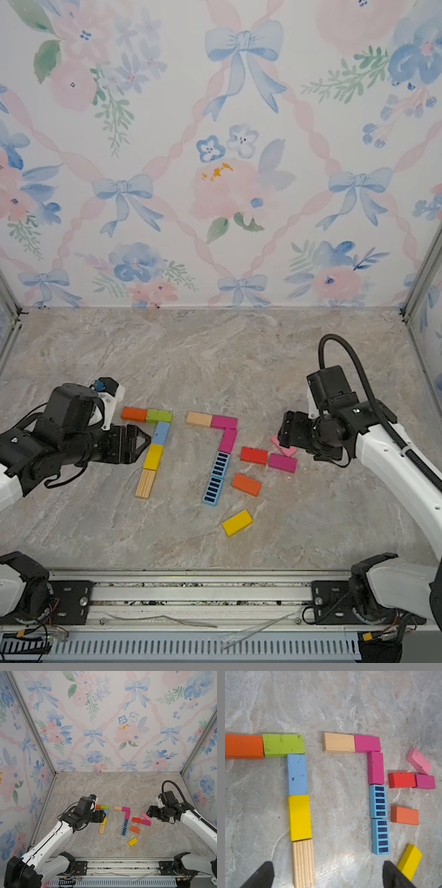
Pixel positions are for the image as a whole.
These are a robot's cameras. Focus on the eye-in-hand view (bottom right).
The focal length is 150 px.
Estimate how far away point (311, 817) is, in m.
0.242
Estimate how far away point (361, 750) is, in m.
0.281
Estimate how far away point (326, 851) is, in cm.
24.2
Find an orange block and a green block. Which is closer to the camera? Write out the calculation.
Orange block: at (237, 746), depth ≈ 20.5 cm
Green block: at (283, 745), depth ≈ 22.8 cm
Comparison: 20.5 < 22.8
Answer: orange block
